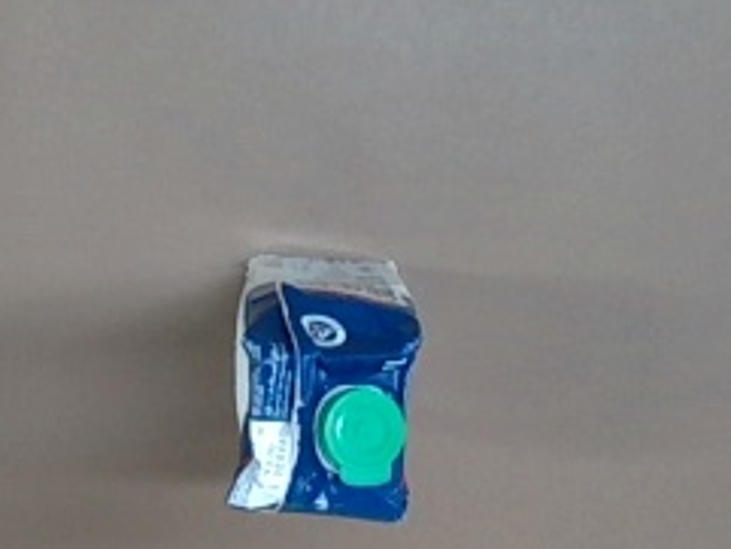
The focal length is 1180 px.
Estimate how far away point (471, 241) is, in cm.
60.0
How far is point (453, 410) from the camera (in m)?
0.620
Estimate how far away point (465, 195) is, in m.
0.595
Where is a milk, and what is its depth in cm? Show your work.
Position in the image: (326, 429)
Edges: (237, 383), (404, 391)
Span in pixels = √((404 − 237)² + (391 − 383)²) = 167 px
Real span ≈ 6.1 cm
Distance from the camera = focal length × real span ÷ span in pixels = 1180 × 6.1 ÷ 167 = 43.1 cm
